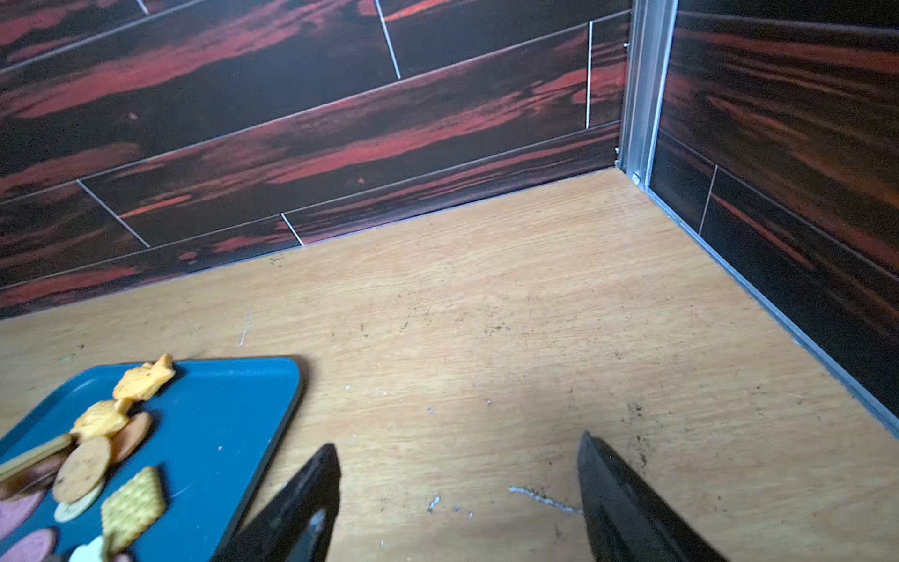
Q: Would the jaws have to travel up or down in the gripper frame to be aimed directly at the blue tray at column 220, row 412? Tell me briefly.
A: You'd move down.
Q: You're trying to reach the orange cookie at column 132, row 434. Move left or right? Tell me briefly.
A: Left, that's it.
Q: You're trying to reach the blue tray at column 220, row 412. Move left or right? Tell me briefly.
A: Left, that's it.
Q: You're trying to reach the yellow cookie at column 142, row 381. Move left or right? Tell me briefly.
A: Left, that's it.
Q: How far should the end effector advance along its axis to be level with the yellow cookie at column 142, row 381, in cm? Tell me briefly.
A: Looks like 16.2 centimetres.
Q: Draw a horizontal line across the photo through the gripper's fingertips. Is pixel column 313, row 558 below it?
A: Yes.
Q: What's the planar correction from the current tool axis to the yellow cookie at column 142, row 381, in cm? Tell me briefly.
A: Move the gripper 30.2 centimetres left and 12.8 centimetres down.
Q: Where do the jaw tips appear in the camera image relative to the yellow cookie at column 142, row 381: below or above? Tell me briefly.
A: The jaw tips appear below the yellow cookie at column 142, row 381 in the camera image.
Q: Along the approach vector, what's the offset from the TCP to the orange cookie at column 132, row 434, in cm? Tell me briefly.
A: That'd be 11.9 centimetres.
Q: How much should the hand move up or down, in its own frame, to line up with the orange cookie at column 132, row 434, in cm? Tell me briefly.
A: Move the gripper 14.2 centimetres down.
